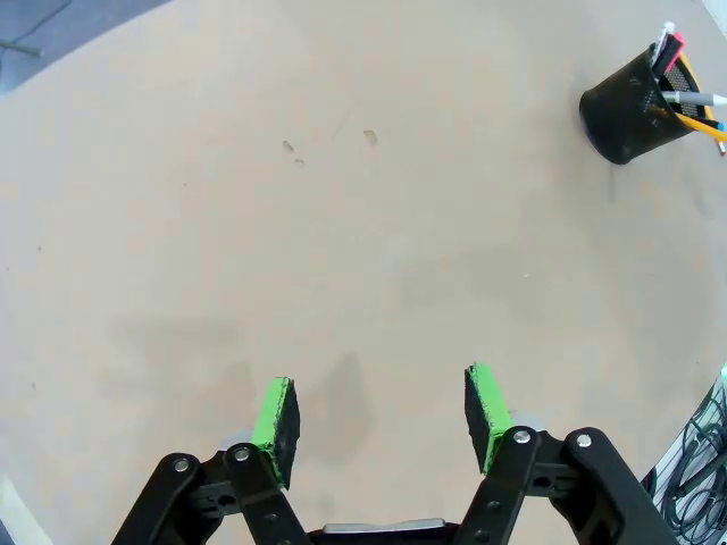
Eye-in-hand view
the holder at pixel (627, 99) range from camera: 26.6 centimeters
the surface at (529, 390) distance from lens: 29.1 centimeters
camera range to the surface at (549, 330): 29.8 centimeters
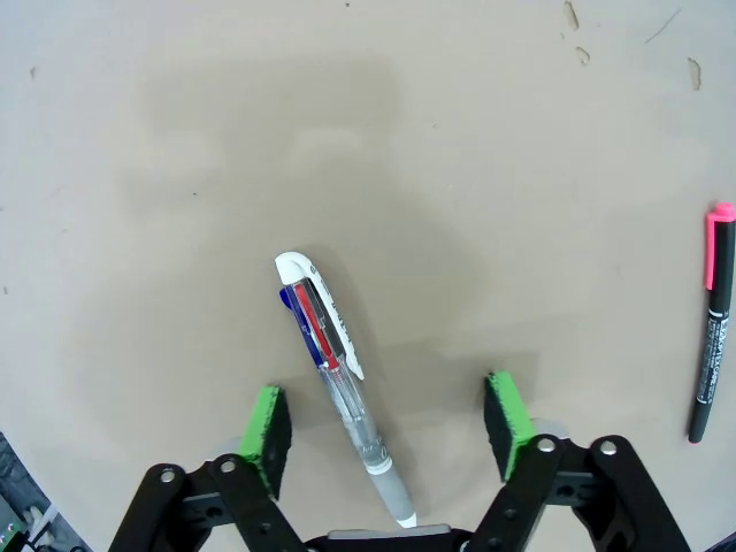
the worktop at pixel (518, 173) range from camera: 12.5 centimeters
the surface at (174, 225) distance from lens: 13.0 centimeters
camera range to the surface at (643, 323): 14.5 centimeters
